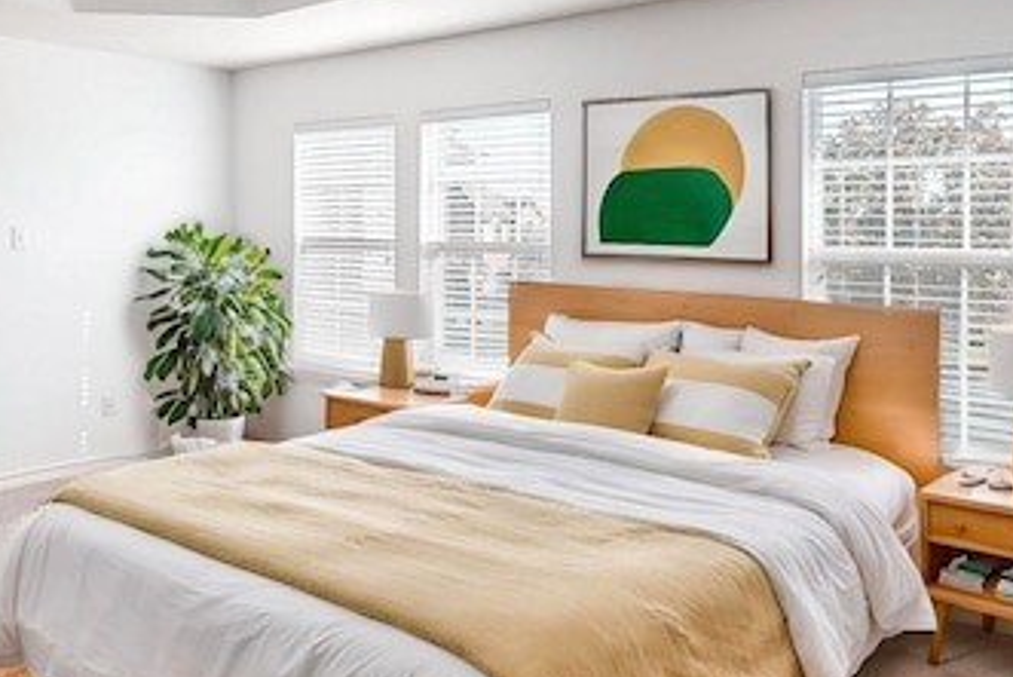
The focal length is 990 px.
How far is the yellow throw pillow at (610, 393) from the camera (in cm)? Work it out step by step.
Opposite edges: (560, 397), (662, 397)
Real span ≈ 36.7 cm
Span in the image = 662 − 560 = 102 px
Distance from the camera = focal length × real span ÷ span in the image = 990 × 36.7 ÷ 102 = 356.2 cm
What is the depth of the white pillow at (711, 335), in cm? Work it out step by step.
Opposite edges: (680, 336), (741, 342)
Real span ≈ 24.3 cm
Span in the image = √((741 − 680)² + (342 − 336)²) = 61 px
Distance from the camera = focal length × real span ÷ span in the image = 990 × 24.3 ÷ 61 = 394.4 cm
